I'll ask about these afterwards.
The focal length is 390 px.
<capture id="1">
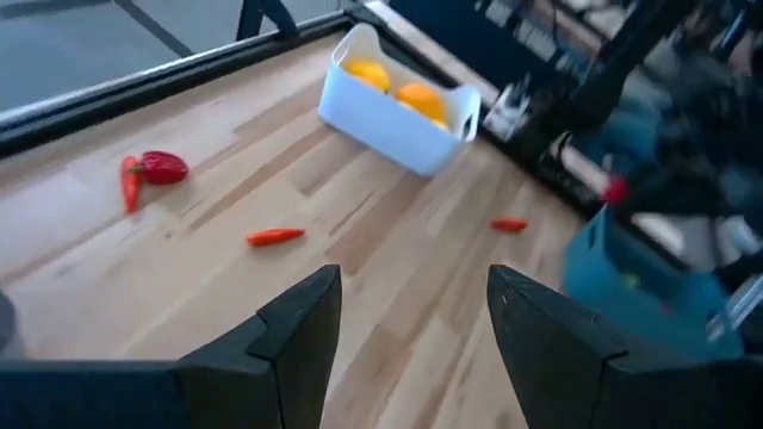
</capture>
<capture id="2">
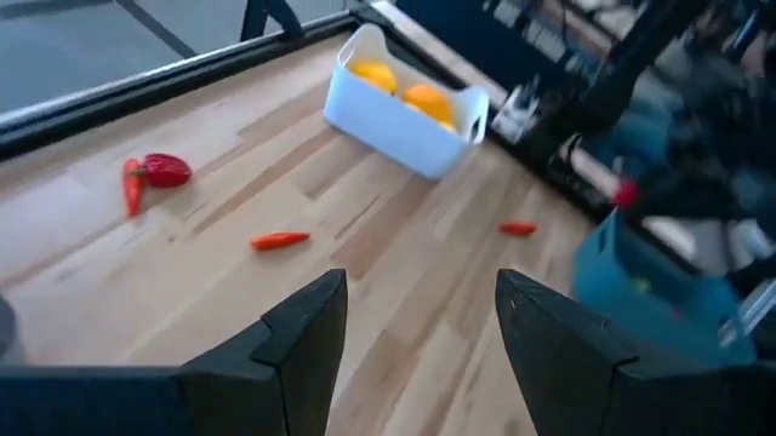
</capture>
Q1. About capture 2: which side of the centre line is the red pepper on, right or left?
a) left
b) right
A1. a

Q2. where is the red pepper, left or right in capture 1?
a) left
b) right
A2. a

